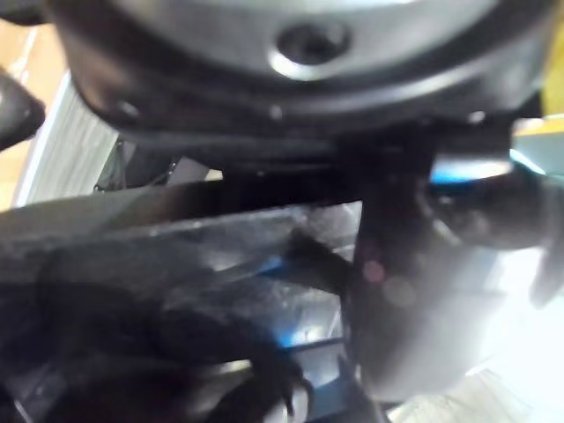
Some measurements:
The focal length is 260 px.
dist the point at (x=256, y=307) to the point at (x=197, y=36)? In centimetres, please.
about 8.2 centimetres

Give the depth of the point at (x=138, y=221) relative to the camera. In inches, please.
about 3.1 inches

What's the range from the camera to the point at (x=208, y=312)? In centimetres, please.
about 9.5 centimetres

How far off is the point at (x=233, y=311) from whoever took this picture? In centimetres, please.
about 9.7 centimetres

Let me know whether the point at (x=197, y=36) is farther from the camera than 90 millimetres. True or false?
false

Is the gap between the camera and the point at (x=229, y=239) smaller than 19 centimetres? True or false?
true

